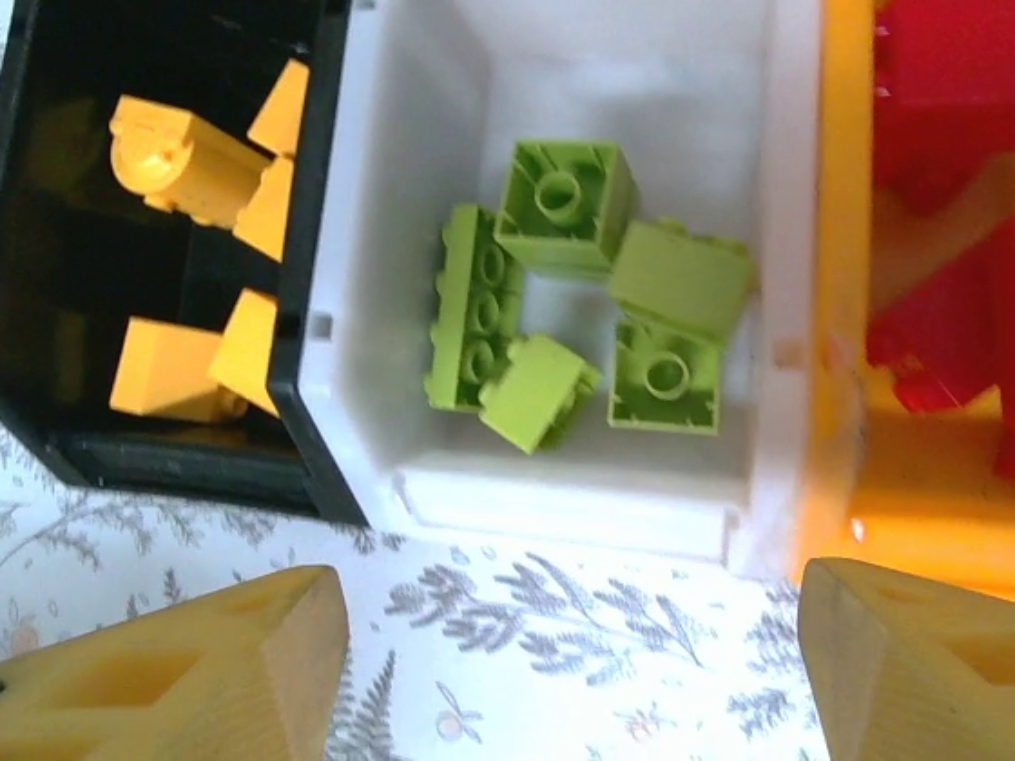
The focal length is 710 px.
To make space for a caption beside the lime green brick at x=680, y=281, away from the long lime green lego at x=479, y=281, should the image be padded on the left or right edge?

right

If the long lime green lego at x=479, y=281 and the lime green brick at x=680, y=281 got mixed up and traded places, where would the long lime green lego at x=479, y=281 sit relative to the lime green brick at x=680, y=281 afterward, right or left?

right

